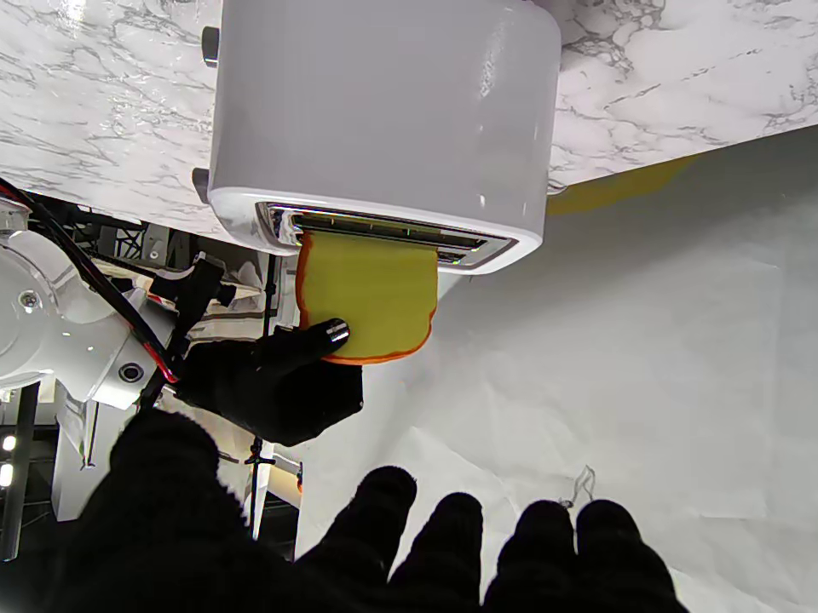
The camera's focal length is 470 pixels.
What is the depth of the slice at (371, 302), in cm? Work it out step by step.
Real size ≈ 10.3 cm
Endpoints: (296, 293), (435, 310)
Size in the image = √((435 − 296)² + (310 − 293)²) = 140 px
Depth = focal length × real size / size in the image = 470 × 10.3 / 140 = 34.6 cm
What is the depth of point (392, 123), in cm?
27.1
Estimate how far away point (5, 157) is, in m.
0.648
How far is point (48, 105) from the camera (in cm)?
50.3
